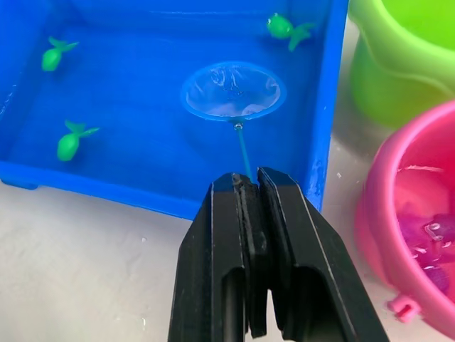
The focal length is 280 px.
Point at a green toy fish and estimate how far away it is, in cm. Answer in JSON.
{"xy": [68, 144], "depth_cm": 23.1}
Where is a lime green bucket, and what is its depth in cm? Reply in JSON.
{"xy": [403, 63], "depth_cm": 14.9}
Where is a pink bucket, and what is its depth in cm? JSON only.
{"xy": [411, 174], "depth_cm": 20.1}
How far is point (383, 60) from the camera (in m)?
0.157
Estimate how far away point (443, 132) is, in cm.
15.4
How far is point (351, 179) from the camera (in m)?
0.213
